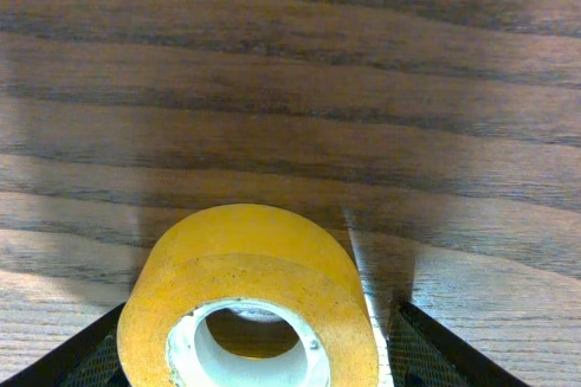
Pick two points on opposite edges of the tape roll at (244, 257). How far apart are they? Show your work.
Actual size ≈ 4.4 cm
Edge pixels: (127, 302), (363, 302)
Size in pixels = 363 - 127 = 236 px
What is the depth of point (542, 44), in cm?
6.7
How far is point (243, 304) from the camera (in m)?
0.07
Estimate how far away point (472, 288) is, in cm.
8.9
